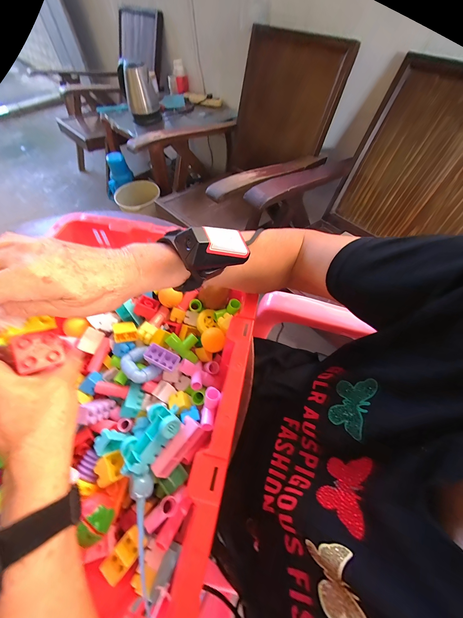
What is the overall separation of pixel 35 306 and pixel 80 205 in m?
1.69

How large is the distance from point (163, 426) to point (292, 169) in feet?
2.99

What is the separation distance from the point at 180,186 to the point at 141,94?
0.42 metres

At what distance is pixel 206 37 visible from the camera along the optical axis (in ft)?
3.39

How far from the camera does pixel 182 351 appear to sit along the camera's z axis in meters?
0.38

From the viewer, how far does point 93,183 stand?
1.60 m

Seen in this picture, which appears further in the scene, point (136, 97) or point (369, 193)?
point (136, 97)

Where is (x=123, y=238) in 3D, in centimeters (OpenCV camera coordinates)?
(-18.1, -11.7, 40.8)

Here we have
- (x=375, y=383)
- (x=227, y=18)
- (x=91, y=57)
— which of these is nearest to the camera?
(x=375, y=383)

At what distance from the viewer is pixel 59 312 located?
19.0 cm

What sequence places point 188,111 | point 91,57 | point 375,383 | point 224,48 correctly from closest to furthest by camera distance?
1. point 375,383
2. point 224,48
3. point 188,111
4. point 91,57

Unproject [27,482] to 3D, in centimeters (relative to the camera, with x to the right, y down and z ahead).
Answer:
(-14.1, 12.0, 16.8)

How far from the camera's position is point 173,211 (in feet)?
3.37

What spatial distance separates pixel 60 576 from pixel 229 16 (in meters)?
1.42

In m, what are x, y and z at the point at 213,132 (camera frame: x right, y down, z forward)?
(-0.081, -0.799, 1.100)

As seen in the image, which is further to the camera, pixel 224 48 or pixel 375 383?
pixel 224 48

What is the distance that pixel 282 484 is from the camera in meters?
0.24

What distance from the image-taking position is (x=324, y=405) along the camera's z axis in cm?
25.2

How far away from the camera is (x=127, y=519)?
0.30 metres

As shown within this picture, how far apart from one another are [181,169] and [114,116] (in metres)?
0.50

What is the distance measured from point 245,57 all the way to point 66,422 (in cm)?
125.8

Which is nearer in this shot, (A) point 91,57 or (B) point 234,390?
(B) point 234,390

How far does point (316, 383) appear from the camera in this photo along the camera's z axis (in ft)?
0.90
